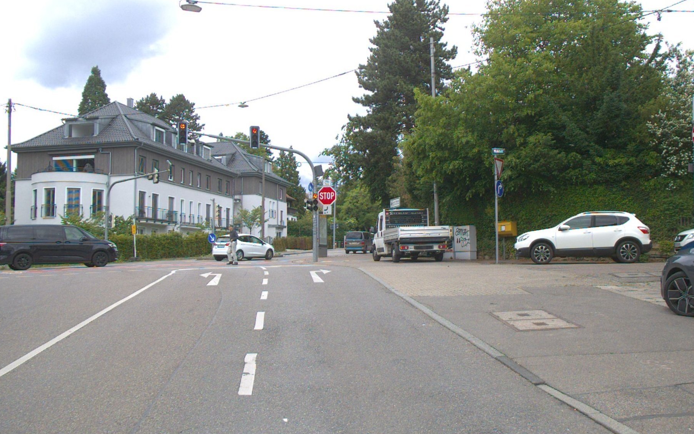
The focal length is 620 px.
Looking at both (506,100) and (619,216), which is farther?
(506,100)

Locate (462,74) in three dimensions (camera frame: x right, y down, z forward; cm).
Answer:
(460, -538, 2459)

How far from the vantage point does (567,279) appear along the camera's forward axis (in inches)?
546

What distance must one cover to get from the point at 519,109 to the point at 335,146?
18686 millimetres

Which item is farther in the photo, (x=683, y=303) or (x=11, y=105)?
(x=11, y=105)

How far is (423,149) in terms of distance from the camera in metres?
25.8

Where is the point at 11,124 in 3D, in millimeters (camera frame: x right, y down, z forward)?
(-20742, -5462, 38871)

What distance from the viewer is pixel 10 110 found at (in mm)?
38883

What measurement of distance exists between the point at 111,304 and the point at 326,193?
1961 centimetres

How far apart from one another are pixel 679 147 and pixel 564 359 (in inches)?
677

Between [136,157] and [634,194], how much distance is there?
43986mm

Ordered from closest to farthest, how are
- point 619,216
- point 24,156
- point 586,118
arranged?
point 619,216, point 586,118, point 24,156

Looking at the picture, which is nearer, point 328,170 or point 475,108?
point 475,108

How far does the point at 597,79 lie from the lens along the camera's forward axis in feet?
72.0

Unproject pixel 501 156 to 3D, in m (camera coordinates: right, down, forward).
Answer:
(5.96, -2.22, 23.85)

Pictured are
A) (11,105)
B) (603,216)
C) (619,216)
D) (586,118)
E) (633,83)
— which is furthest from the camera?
(11,105)

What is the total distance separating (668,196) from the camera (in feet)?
69.9

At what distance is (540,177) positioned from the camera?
23.2 meters

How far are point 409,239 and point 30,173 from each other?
45698mm

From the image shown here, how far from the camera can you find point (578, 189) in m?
22.5

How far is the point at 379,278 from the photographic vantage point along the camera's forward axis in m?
15.3

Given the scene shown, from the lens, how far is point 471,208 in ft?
88.3

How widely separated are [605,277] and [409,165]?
18753 mm
